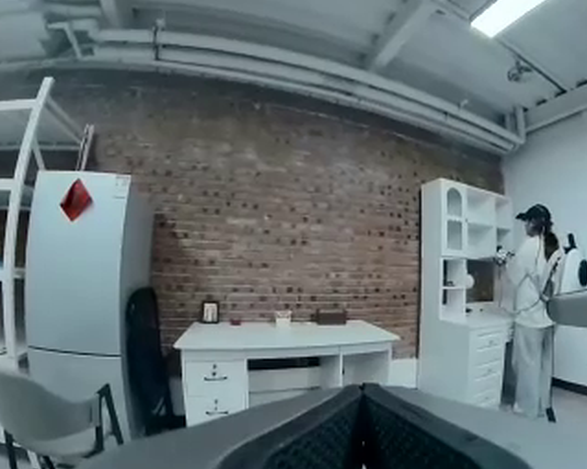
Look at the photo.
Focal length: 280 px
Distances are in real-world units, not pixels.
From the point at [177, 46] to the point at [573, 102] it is 3.29 meters.
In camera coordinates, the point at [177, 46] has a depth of 1.69 meters.
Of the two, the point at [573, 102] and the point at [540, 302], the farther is the point at [573, 102].
